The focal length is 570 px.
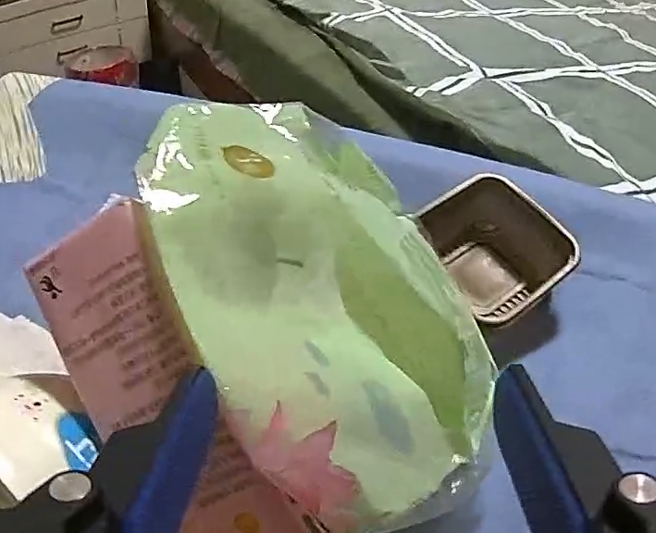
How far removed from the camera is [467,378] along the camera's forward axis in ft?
0.56

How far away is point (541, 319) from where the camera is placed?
25.4cm

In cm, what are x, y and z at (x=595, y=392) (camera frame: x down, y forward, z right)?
(5.7, 22.5, 11.6)

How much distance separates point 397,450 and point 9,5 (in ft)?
6.26

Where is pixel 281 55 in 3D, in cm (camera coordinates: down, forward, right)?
(-41.8, 107.3, -9.4)

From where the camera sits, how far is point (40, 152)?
34.2cm

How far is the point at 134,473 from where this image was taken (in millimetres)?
80

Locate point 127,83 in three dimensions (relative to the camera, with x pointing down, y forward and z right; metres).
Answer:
(-0.579, 1.683, -0.652)

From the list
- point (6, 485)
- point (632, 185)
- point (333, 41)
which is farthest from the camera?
point (333, 41)

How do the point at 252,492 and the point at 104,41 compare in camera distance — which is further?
the point at 104,41

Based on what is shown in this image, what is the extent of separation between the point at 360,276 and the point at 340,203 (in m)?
0.03

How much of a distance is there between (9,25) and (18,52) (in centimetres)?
10.5

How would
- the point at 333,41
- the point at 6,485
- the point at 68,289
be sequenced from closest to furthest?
the point at 6,485 < the point at 68,289 < the point at 333,41

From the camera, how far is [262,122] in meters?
0.18

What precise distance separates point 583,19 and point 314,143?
4.355ft

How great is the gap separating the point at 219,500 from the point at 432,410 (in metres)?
0.07

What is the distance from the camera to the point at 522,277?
26.4 cm

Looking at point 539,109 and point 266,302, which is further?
point 539,109

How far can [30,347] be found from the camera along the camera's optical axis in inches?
8.67

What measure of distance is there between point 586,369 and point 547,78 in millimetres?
785

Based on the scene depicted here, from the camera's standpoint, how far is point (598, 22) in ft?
3.94

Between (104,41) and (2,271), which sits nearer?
(2,271)

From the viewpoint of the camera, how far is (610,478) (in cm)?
7.5
